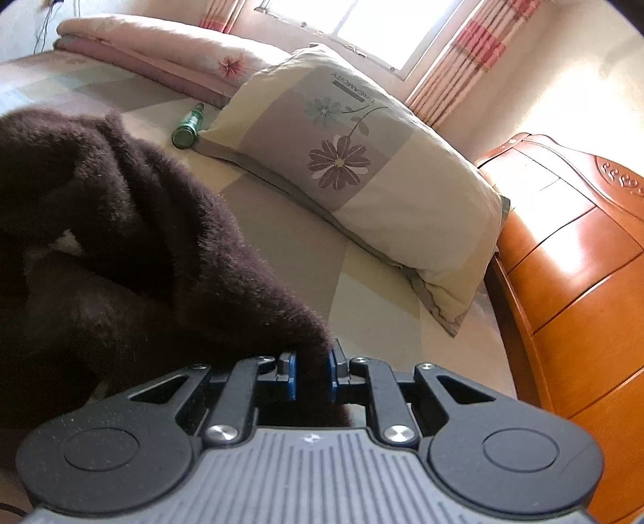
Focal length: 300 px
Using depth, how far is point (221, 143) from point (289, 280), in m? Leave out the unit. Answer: 0.321
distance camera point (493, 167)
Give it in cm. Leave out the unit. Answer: 122.6
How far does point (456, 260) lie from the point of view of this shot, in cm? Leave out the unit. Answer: 56.0
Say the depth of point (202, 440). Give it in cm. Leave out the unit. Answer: 5.6
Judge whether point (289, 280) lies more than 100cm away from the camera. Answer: nope
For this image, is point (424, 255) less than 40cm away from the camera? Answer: nope
